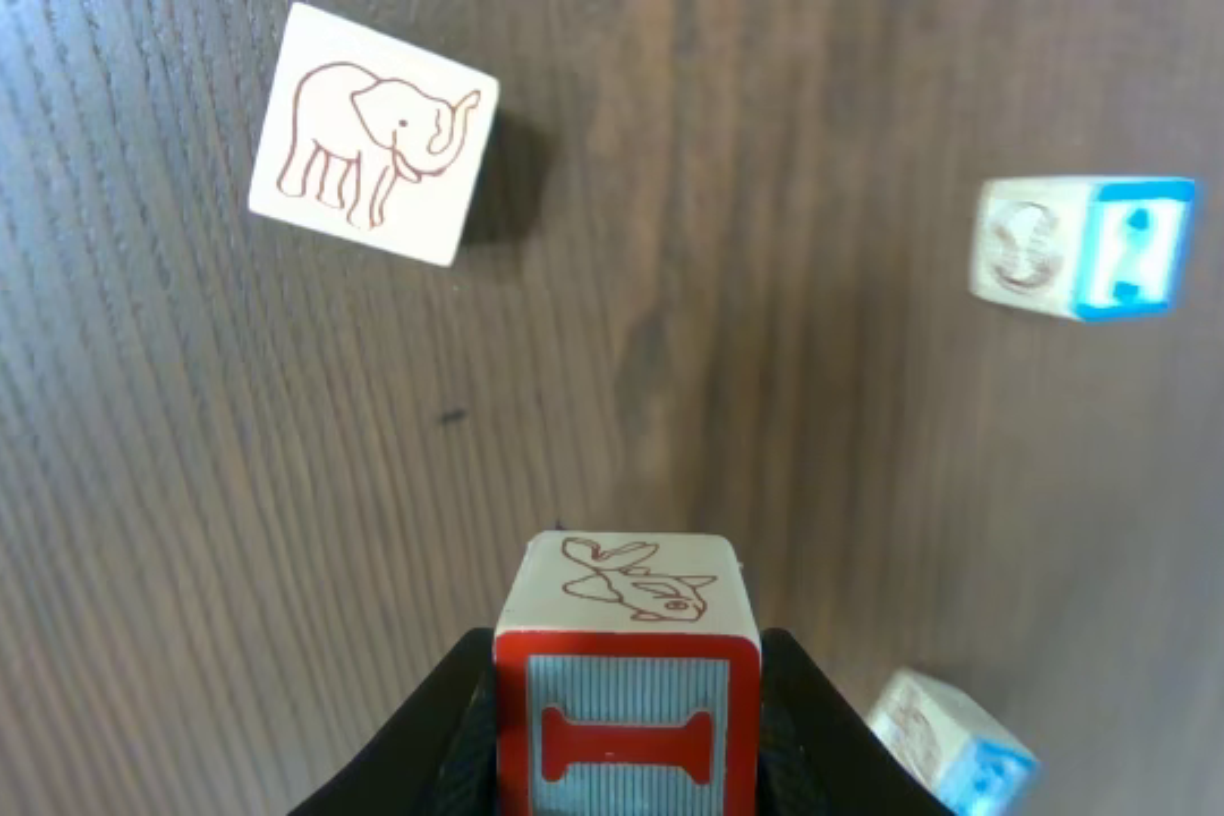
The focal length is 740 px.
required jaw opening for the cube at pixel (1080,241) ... 3.0 cm.
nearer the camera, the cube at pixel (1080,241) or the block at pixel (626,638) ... The block.
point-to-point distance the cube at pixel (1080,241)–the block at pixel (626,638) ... 13.9 cm.
